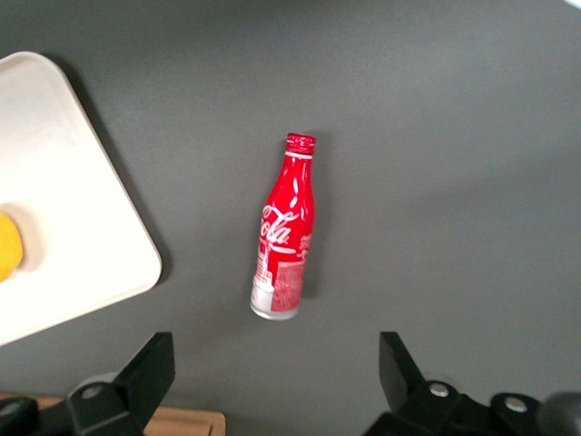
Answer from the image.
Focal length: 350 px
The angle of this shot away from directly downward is 15°.
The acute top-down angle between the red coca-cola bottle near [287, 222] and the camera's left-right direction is 82°.
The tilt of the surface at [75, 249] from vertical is 90°.
